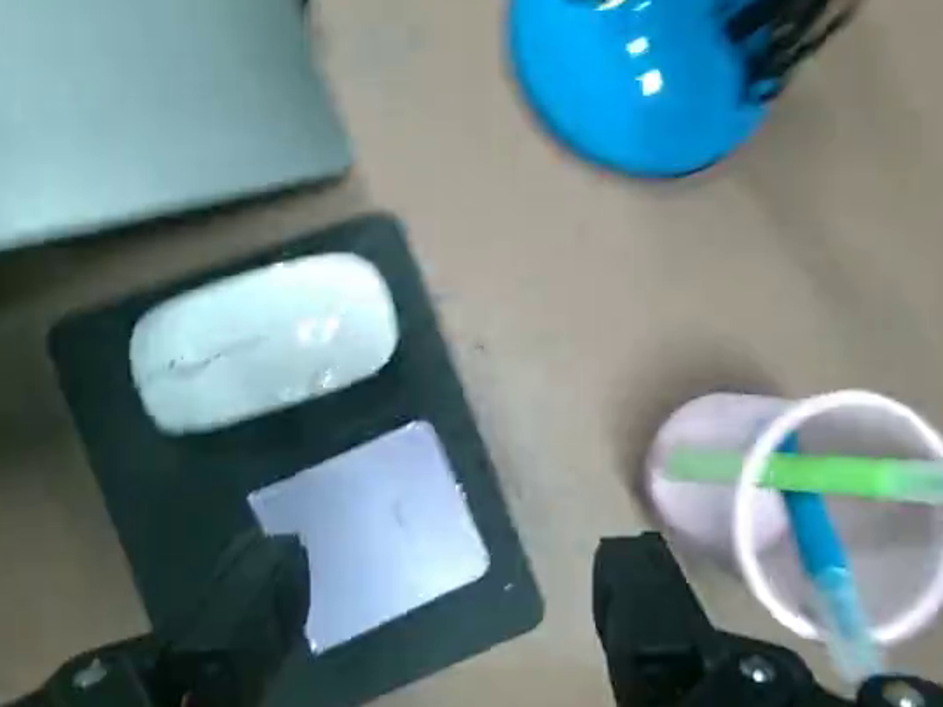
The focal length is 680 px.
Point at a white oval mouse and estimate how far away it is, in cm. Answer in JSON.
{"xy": [266, 343], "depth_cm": 26.4}
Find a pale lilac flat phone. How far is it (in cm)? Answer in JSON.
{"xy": [379, 533], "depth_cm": 28.9}
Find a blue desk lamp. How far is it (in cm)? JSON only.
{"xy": [641, 44], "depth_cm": 30.5}
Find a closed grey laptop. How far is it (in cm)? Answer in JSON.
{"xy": [107, 70], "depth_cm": 23.3}
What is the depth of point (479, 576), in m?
0.295
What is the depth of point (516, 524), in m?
0.301
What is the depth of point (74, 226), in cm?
22.4
